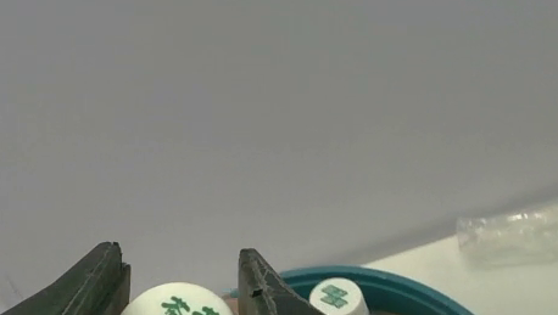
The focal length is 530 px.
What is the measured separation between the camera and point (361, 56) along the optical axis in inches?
21.17

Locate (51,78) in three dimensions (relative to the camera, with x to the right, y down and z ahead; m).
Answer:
(-0.217, -0.076, 0.484)

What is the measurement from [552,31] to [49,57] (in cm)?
48.4

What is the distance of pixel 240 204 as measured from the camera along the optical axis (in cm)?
61.9

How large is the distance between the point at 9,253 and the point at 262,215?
31.5cm

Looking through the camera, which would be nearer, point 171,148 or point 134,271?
point 171,148

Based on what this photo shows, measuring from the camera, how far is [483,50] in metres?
0.560

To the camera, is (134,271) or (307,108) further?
(134,271)

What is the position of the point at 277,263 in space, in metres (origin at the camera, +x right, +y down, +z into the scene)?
(-0.004, 0.139, 0.690)

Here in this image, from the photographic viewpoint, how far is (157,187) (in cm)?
58.2

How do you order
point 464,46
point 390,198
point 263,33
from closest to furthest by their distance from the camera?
1. point 263,33
2. point 464,46
3. point 390,198

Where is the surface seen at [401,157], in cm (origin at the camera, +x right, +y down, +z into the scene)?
(13.4, 0.1, 62.2)

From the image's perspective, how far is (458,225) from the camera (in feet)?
2.185

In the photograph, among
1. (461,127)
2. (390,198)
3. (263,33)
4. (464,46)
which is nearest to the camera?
(263,33)

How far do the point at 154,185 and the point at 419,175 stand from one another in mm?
308

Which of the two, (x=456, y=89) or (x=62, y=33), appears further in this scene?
(x=456, y=89)

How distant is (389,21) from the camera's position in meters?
0.522

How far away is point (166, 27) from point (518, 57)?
13.85 inches

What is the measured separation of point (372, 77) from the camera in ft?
1.816

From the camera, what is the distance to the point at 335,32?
517mm

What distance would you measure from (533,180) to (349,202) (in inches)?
8.76

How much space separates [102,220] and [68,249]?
2.62 inches

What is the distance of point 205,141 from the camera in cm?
56.0
